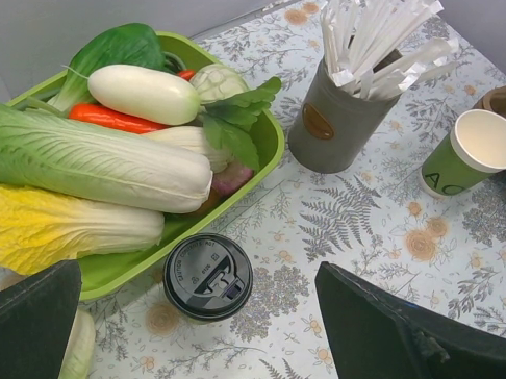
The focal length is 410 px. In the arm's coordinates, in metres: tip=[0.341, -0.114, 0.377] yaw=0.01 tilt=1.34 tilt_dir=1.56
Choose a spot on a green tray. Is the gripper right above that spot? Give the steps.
Green tray: pixel (102, 270)
Where the gripper would land: (173, 376)
Offset right in the image ~ -0.092 m
Offset up in the image ~ 0.118 m
Image right, in the arm's axes = (cos(yaw), sin(yaw)) = (cos(0.01), sin(0.01)) = (1.000, 0.010)
Image up, in the arm's axes = (-sin(yaw), cos(yaw)) = (-0.010, 1.000)
Move = offset right * image right + offset up * image up = -0.092 * (1.000, 0.010) + 0.118 * (-0.010, 1.000) = (-0.093, 0.117) m
New position = tip + move = (0.341, -0.114) + (-0.093, 0.117) = (0.248, 0.003) m
Length of the move = sqrt((-0.093)**2 + 0.117**2) = 0.149 m
Lined up (within 0.02 m)? 0.149 >= 0.02, so no
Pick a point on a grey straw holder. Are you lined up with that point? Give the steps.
Grey straw holder: pixel (336, 122)
Where the gripper would land: (173, 376)
Offset right in the image ~ 0.185 m
Offset up in the image ~ 0.283 m
Image right, in the arm's axes = (cos(yaw), sin(yaw)) = (cos(0.01), sin(0.01)) = (1.000, 0.010)
Image up, in the arm's axes = (-sin(yaw), cos(yaw)) = (-0.010, 1.000)
Move = offset right * image right + offset up * image up = 0.185 * (1.000, 0.010) + 0.283 * (-0.010, 1.000) = (0.182, 0.285) m
New position = tip + move = (0.341, -0.114) + (0.182, 0.285) = (0.523, 0.171) m
Length of the move = sqrt(0.182**2 + 0.285**2) = 0.338 m
Lined up (within 0.02 m)? 0.338 >= 0.02, so no
